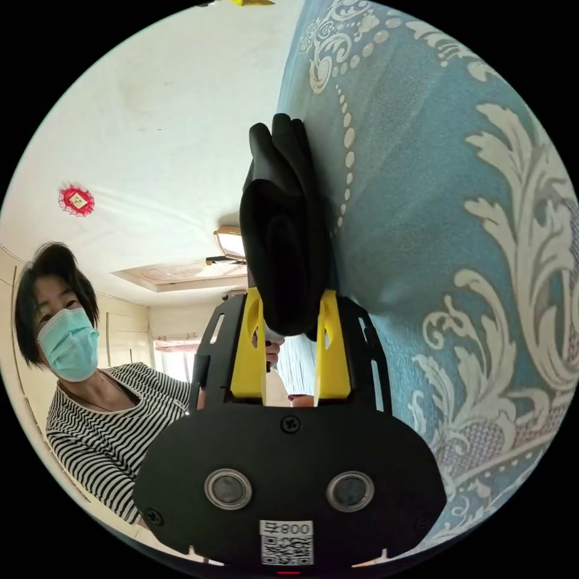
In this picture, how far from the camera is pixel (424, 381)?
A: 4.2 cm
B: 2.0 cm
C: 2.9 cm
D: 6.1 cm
D: 6.1 cm
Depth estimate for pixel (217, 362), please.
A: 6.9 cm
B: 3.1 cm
A: 6.9 cm
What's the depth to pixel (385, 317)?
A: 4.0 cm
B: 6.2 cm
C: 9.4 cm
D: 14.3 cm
C: 9.4 cm
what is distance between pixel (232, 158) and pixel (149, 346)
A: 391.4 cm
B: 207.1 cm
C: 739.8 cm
A: 391.4 cm
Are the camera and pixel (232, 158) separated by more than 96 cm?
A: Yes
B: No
B: No
